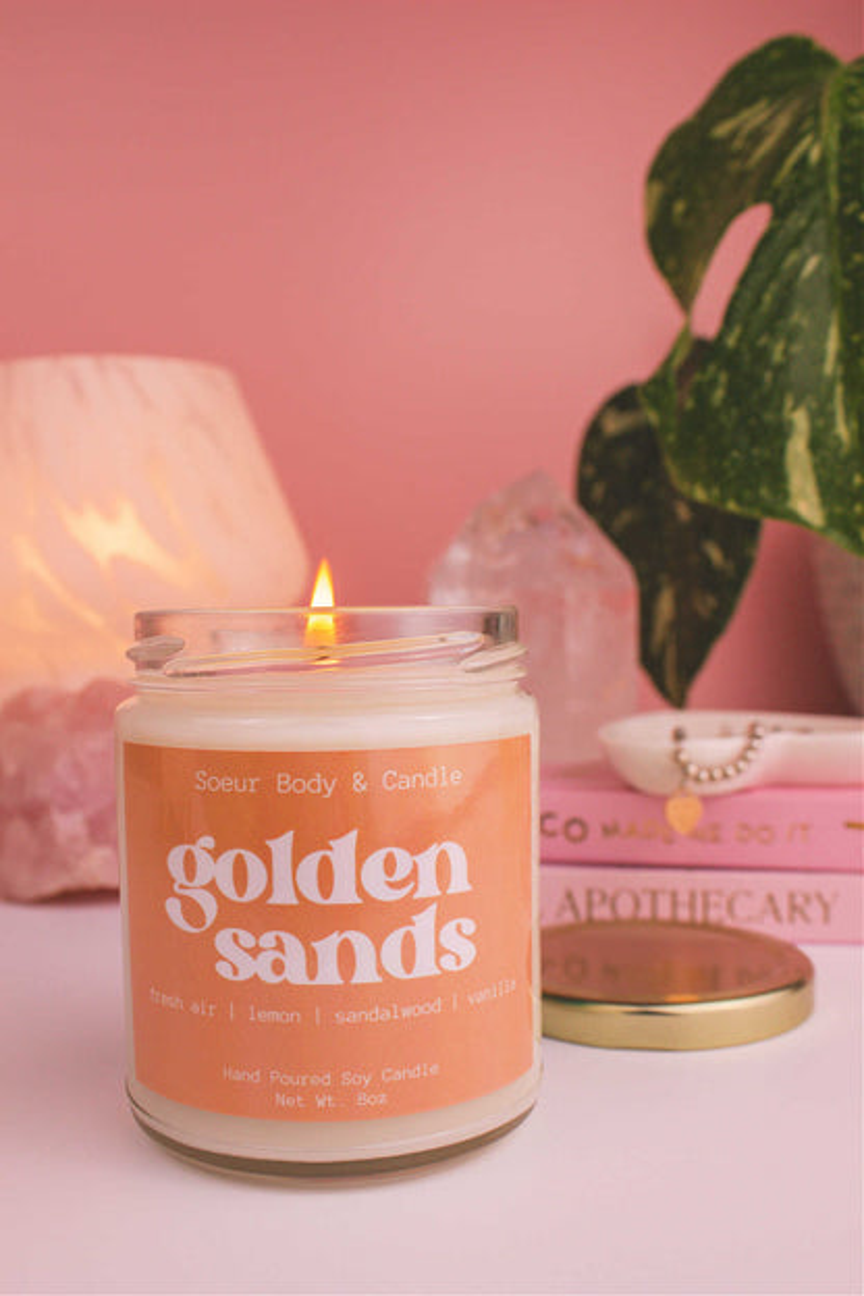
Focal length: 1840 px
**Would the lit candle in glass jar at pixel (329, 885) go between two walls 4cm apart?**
No

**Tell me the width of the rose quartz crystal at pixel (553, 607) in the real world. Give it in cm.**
Roughly 6.0cm.

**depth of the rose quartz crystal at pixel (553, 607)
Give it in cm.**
It's 53.8cm away.

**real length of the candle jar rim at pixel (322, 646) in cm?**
Probably 6.8cm.

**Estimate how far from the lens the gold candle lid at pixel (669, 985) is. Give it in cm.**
38.8cm or so.

